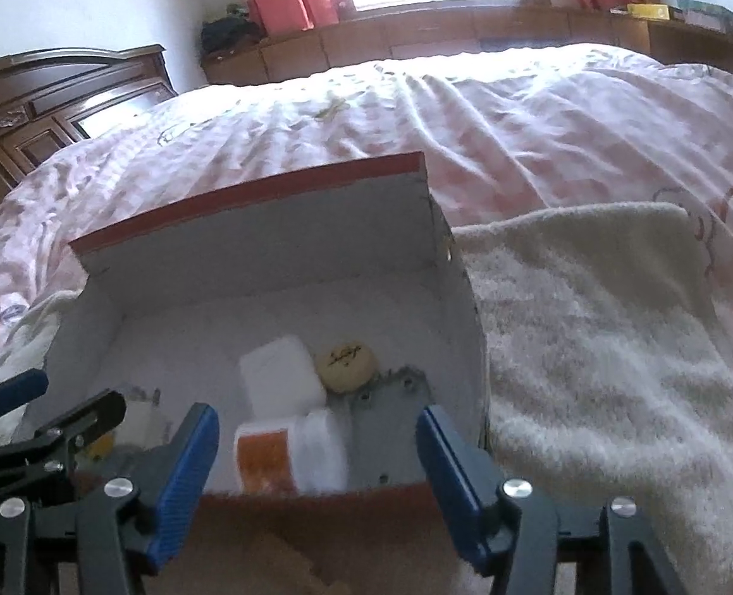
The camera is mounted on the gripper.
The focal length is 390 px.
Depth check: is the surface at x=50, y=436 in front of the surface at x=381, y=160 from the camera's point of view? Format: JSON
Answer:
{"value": true}
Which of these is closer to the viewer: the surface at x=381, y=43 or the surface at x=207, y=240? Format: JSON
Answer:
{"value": "surface at x=207, y=240"}
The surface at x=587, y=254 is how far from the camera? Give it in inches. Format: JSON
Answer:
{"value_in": 9.5}
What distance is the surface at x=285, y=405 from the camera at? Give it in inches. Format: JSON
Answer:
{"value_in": 7.3}
